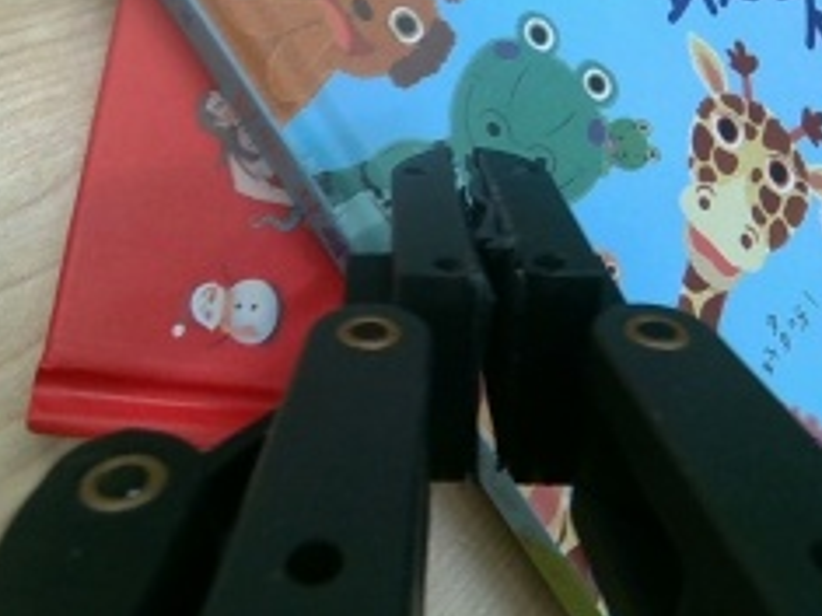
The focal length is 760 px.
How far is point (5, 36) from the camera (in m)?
0.119
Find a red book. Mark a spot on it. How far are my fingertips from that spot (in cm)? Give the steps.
Where the fingertips would meet: pixel (457, 246), depth: about 11.2 cm
Red book: pixel (155, 257), depth: about 11.0 cm
Forward = object depth - fingertip depth = 11.0 - 11.2 = -0.2 cm
Right of the fingertips: about -4.4 cm
Down from the fingertips: about 0.1 cm
Distance = sqrt(forward^2 + right^2 + down^2) = sqrt((-0.2)^2 + (-4.4)^2 + 0.1^2) = 4.4 cm
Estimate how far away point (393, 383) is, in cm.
6.6
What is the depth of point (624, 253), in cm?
13.2
